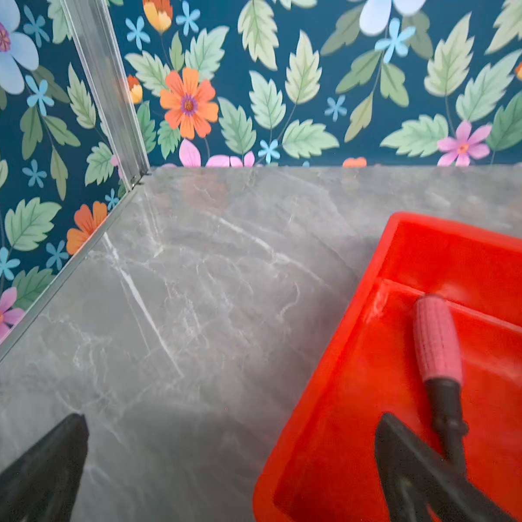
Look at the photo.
Give the lateral move that would center the gripper on the screwdriver @ 437,339.
a) 12.2 centimeters right b) 12.2 centimeters left
-> a
Distance the end effector must still advance to come level with the screwdriver @ 437,339?
a) 7.6 centimeters b) 15.0 centimeters
-> a
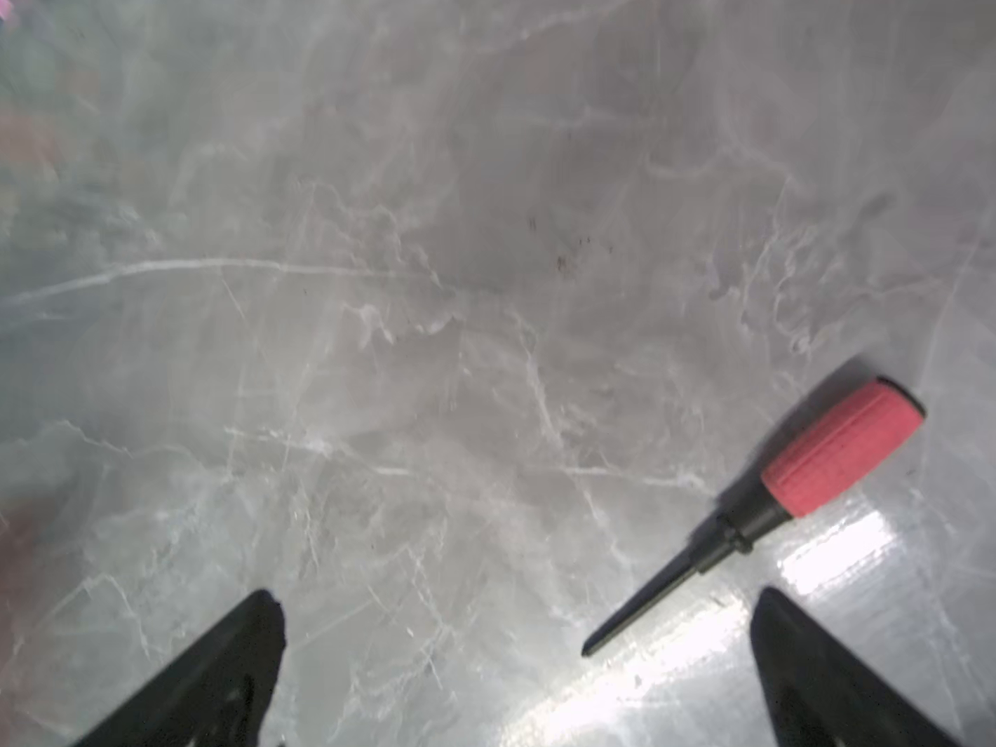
Give the lateral move that would center the gripper on the screwdriver @ 828,457.
a) 11.3 centimeters left b) 11.3 centimeters right
-> b
Distance the end effector must still advance to come level with the screwdriver @ 828,457?
a) 6.8 centimeters b) 10.6 centimeters c) 16.4 centimeters
-> a
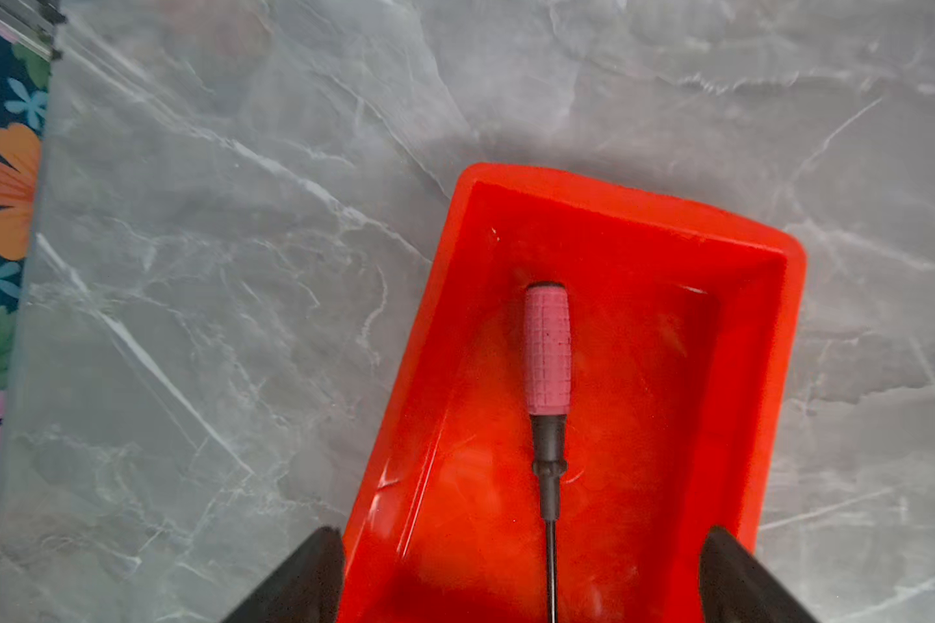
Give the lateral move that would center the gripper on the screwdriver @ 547,382.
-> 0.7 centimeters right.
Distance the end effector must still advance to come level with the screwdriver @ 547,382?
a) 14.8 centimeters b) 9.3 centimeters c) 5.9 centimeters
-> b
